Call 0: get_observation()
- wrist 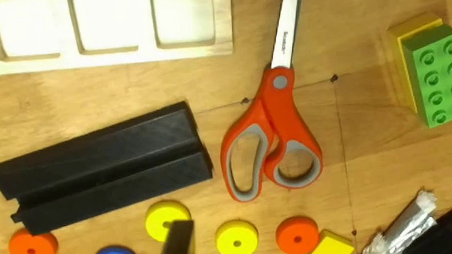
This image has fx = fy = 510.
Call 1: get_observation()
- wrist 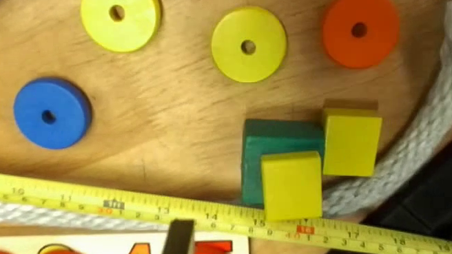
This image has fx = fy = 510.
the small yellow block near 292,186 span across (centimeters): 3
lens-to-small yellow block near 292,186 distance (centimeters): 24
